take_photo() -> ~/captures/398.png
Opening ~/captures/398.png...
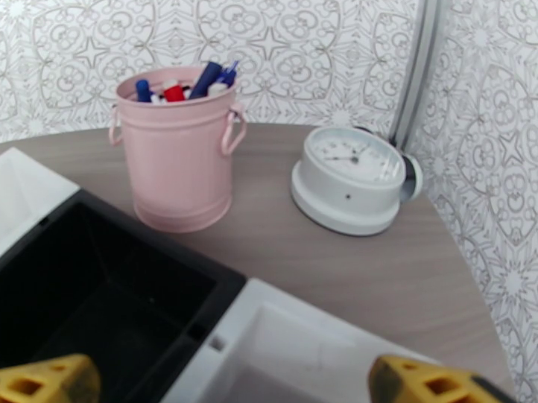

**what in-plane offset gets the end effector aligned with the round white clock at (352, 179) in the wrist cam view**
The move is 9.3 centimetres right and 0.8 centimetres up.

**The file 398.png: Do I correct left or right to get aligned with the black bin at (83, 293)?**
Confirmed: left.

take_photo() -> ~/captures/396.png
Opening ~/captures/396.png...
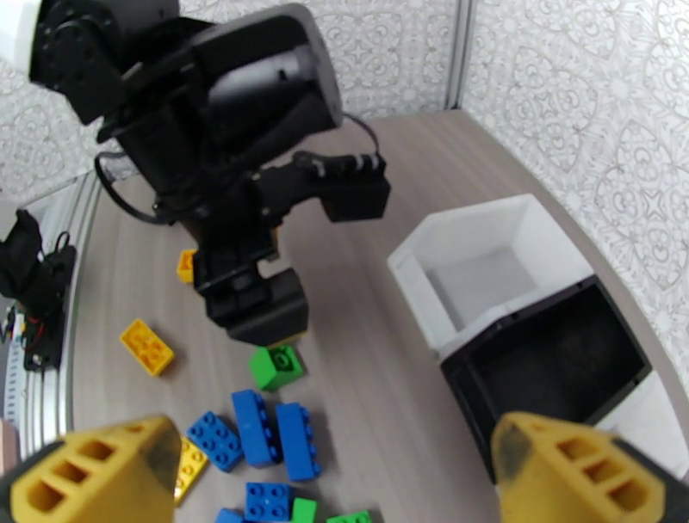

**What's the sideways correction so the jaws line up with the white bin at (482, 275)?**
15.8 centimetres right, approximately.

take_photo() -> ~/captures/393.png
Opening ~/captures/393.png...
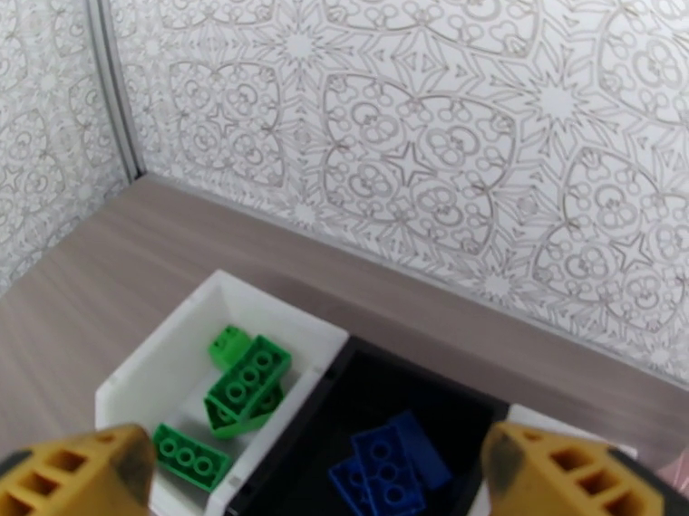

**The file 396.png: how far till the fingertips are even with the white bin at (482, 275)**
Approximately 28.1 centimetres.

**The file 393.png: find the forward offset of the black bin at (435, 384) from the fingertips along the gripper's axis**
About 10.9 centimetres along the axis.

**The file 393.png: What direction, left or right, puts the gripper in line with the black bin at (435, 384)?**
Confirmed: right.

